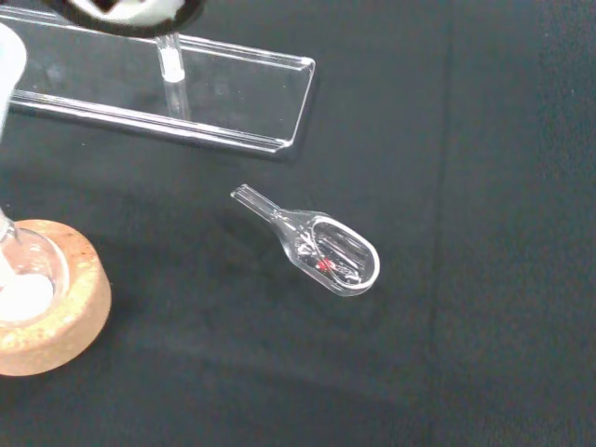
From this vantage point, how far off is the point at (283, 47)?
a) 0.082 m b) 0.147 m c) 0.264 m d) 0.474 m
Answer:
d) 0.474 m
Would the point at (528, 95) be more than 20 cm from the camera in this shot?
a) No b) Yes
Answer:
b) Yes
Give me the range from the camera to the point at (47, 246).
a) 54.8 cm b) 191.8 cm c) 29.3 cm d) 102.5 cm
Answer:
c) 29.3 cm
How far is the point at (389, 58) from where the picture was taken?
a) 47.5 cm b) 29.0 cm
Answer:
a) 47.5 cm
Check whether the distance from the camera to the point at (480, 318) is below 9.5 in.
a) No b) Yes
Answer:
a) No
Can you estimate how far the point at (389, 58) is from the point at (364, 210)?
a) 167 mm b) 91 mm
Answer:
a) 167 mm
